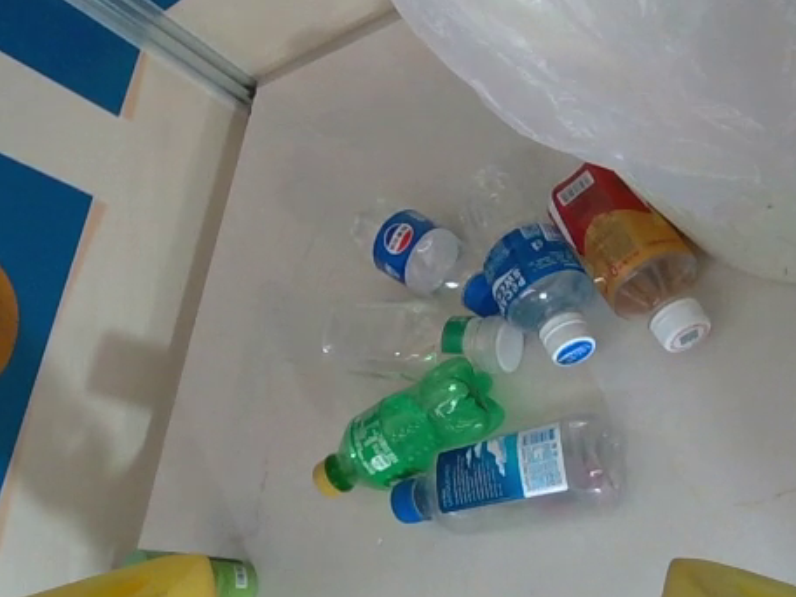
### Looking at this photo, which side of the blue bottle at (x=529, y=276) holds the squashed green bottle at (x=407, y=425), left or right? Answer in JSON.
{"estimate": "left"}

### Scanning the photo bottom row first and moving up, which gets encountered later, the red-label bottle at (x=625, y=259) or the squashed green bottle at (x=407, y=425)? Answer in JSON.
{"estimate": "the red-label bottle"}

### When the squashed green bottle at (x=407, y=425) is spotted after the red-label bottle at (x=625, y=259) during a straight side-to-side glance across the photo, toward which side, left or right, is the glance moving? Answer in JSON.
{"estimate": "left"}

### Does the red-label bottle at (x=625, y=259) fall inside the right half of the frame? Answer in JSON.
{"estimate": "yes"}

